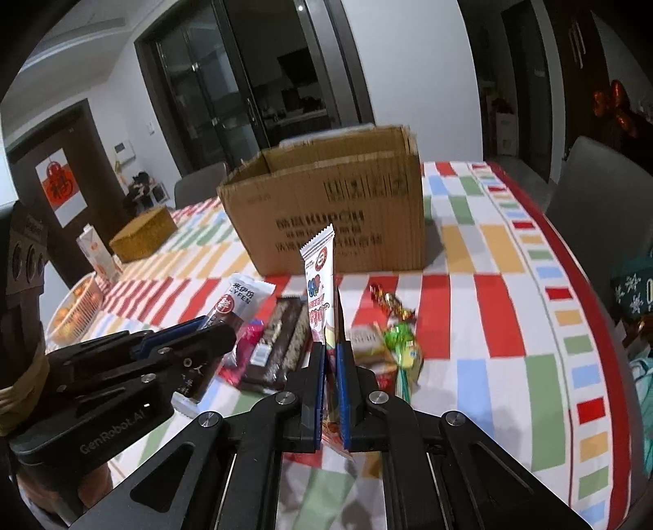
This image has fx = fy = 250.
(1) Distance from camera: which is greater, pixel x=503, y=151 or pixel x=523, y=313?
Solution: pixel x=503, y=151
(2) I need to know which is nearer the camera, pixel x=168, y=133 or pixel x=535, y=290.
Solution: pixel x=535, y=290
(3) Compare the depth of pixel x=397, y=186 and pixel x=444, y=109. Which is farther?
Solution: pixel x=444, y=109
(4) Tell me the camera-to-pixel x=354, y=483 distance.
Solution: ~5.8 in
